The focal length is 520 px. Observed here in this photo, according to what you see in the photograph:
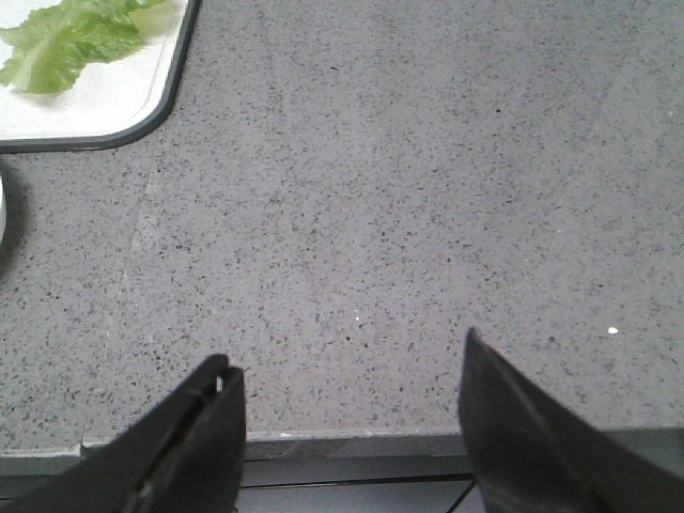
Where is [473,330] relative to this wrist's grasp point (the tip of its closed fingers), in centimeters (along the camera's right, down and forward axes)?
(6.5, 1.2, 14.9)

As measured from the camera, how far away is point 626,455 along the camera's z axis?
0.236 feet

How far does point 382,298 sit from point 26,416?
0.19 m

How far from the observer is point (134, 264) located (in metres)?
0.31

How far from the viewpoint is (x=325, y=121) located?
36.9cm

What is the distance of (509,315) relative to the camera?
27.8 cm

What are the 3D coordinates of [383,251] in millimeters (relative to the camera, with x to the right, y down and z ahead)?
(26, 4, 304)

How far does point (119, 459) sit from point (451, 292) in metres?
0.23

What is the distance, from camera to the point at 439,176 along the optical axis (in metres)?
0.34

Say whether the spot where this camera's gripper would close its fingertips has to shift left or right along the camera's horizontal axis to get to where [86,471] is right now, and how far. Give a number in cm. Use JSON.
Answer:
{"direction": "left", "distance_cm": 3.7}

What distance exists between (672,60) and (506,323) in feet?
0.86

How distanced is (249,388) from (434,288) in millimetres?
111

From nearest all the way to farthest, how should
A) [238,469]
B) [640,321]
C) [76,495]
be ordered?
[76,495] < [238,469] < [640,321]

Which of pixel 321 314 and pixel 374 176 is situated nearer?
pixel 321 314

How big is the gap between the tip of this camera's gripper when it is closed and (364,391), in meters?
0.15

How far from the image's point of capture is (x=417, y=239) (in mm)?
308

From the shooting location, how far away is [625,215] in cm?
31.1

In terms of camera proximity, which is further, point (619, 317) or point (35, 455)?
point (619, 317)

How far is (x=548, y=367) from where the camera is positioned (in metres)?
0.26

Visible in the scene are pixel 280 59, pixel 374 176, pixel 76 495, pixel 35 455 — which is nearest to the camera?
pixel 76 495

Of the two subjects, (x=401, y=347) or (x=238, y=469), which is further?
(x=401, y=347)

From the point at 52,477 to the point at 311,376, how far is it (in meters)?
0.14

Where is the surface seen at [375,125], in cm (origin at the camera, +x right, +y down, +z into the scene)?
(2.5, -8.2, 36.4)

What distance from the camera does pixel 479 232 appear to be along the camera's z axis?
12.17 inches

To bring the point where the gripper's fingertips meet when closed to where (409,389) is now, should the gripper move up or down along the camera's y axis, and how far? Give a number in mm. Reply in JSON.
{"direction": "down", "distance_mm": 39}

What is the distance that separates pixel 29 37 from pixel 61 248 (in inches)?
7.52

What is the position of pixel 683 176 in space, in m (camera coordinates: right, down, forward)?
(0.212, -0.041, 0.326)
